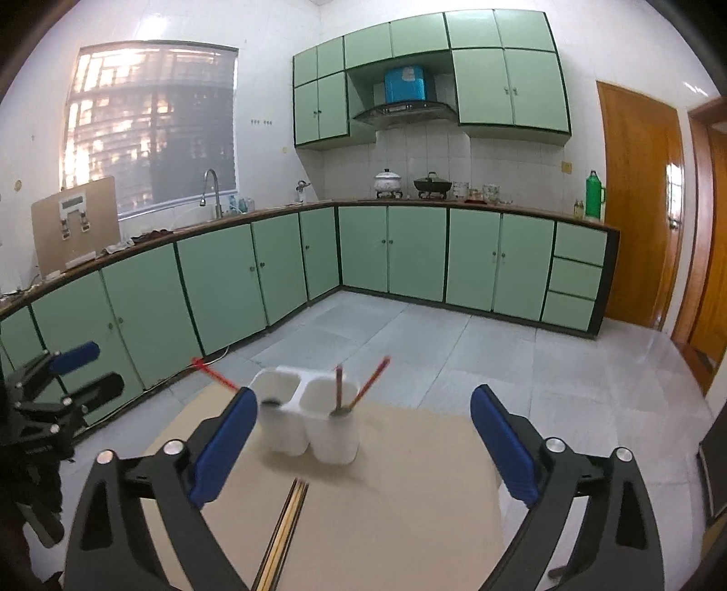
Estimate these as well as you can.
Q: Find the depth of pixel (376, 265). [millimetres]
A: I'd estimate 2243 mm.
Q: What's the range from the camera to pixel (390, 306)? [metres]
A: Approximately 2.146 m.
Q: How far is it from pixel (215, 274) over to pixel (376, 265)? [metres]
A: 1.269 m or so.
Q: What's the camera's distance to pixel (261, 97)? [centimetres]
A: Maybe 182.2 cm.
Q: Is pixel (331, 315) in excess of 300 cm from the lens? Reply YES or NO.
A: NO
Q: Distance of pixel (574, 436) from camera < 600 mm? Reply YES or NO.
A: NO
